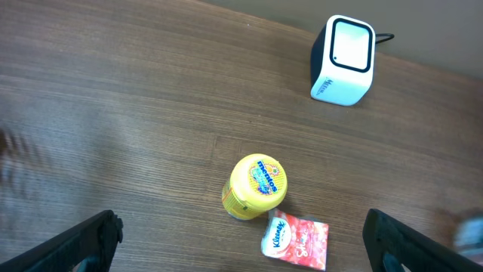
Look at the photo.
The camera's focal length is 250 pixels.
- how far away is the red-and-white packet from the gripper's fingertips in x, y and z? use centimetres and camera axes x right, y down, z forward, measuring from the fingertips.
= (6.2, 8.5, 18.4)
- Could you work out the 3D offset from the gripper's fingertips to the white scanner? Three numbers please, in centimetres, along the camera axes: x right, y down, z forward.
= (16.5, -18.0, 29.3)
